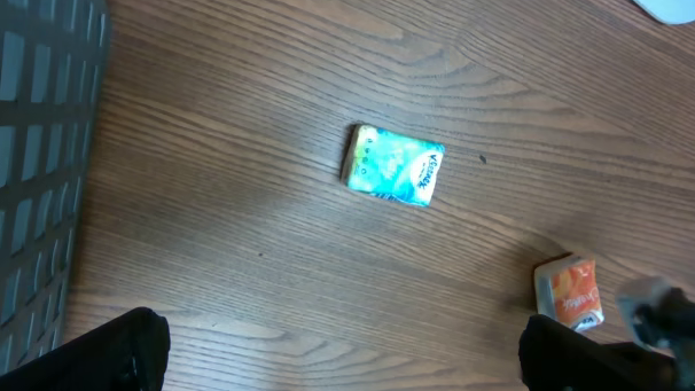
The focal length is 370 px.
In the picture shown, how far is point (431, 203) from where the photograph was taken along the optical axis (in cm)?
34.4

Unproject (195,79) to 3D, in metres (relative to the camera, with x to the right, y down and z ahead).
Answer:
(-0.118, -0.090, 0.286)

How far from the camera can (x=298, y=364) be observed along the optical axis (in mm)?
347

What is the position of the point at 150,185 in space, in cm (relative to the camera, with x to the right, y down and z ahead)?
(-15.7, -0.8, 29.3)

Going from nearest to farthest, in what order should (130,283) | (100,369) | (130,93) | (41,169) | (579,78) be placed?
(100,369) < (41,169) < (130,93) < (130,283) < (579,78)

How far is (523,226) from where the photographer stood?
1.213 feet

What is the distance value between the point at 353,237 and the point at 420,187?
7.5cm

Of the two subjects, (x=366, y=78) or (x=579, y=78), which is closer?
(x=366, y=78)

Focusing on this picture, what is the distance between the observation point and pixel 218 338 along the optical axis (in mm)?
327

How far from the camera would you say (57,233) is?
0.235 metres

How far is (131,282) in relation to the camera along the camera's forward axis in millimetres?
304

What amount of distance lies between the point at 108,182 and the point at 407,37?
269 millimetres

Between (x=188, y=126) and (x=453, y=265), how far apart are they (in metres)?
0.268

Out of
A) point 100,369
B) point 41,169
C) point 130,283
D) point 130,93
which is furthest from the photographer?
point 130,283

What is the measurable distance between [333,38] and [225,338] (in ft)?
0.901

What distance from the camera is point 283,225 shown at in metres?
0.320

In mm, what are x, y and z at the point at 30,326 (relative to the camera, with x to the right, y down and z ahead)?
(-187, 77, 214)

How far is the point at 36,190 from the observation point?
18.7 centimetres

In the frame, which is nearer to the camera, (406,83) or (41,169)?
(41,169)

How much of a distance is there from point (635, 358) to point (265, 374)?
0.296 m

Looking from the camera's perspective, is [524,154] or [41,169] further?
[524,154]

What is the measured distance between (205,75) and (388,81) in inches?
5.80

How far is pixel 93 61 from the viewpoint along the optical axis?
0.789ft
